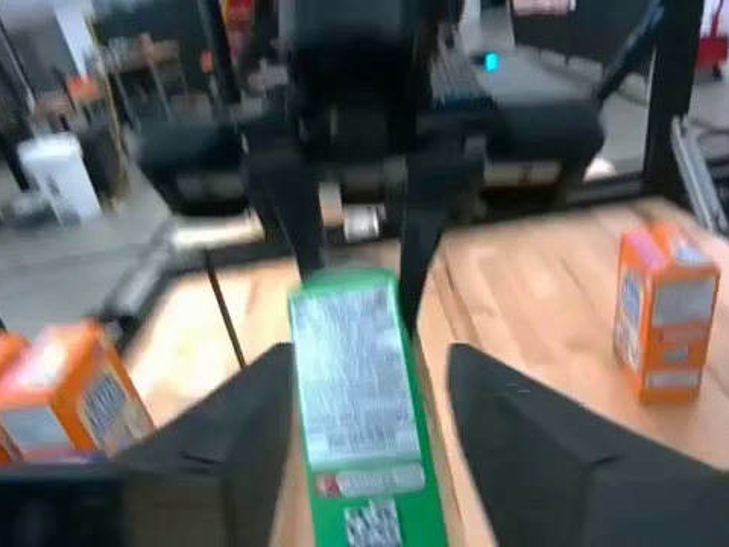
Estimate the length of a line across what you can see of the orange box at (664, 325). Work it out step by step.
Actual size: about 13.8 cm
Endpoints: (659, 401), (672, 225)
Size in pixels = sqrt((672 - 659)^2 + (401 - 225)^2) = 176 px
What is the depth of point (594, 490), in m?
0.057
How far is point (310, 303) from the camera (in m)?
0.169
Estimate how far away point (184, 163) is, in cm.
20.4
